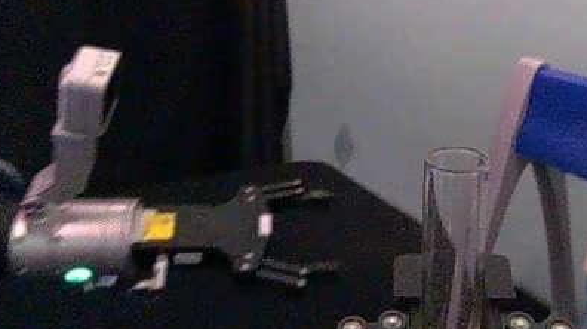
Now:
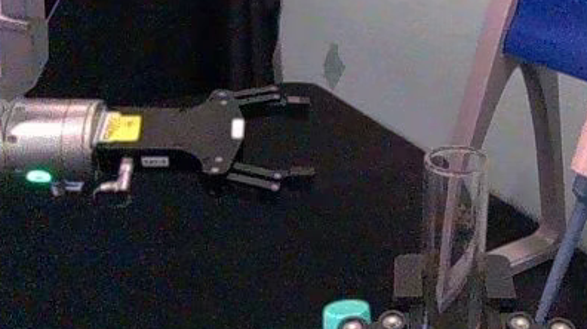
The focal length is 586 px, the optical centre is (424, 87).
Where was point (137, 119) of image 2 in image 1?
[171, 216]
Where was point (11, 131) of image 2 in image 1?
[56, 232]
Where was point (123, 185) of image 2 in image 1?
[158, 284]
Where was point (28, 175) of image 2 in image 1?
[68, 274]
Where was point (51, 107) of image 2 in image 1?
[93, 207]
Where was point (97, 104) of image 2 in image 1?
[135, 203]
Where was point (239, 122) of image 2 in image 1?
[266, 218]
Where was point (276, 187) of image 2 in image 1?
[302, 283]
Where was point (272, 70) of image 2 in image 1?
[281, 147]
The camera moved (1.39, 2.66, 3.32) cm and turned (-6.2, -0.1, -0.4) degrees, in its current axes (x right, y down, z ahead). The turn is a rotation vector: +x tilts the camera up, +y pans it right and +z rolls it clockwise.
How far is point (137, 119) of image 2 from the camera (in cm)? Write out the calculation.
In image 1: (171, 216)
Lens distortion: small
With the camera's turn undone = (171, 216) rotated by (6.2, 0.1, 0.4) degrees = (176, 149)
Disparity in x = 176 − 137 = 39 px
Pixels from centre = 176 − 424 = -248 px
Depth = (focal length × move right − pixels from centre × move ahead) / disparity = (586 × 1.39 − (-248) × 3.32) / 39 = (814.54 − (-823.36)) / 39 = 1637.9 / 39 = 42.0 cm
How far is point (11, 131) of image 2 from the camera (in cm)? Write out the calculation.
In image 1: (56, 232)
Lens distortion: too large to triangulate
Estimated depth ≈ 37.5 cm
